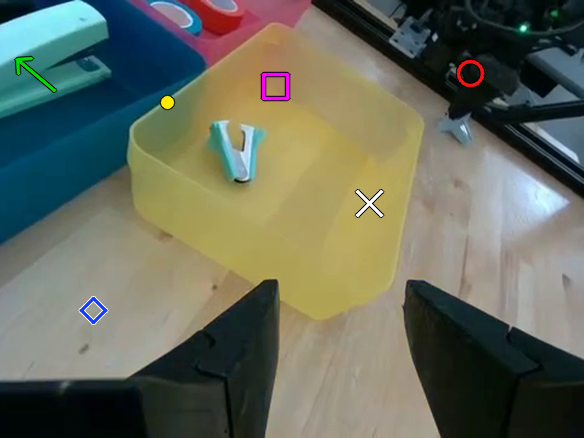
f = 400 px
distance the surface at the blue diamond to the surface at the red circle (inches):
19.0
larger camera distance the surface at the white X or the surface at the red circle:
surface at the red circle
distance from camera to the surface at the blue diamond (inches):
9.0
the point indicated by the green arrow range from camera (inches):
10.3
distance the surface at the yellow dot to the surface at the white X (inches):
8.4
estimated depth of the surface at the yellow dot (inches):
10.4
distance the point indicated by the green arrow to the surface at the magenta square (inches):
9.6
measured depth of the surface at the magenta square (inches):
17.3
